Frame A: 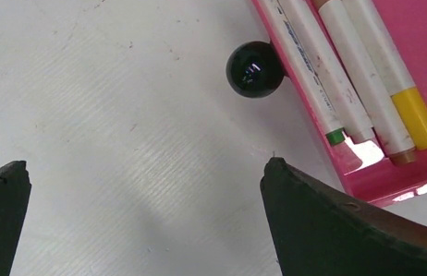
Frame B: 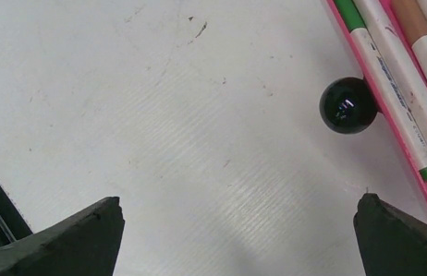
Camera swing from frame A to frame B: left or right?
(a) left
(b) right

a

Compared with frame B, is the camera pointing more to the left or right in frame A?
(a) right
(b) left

a

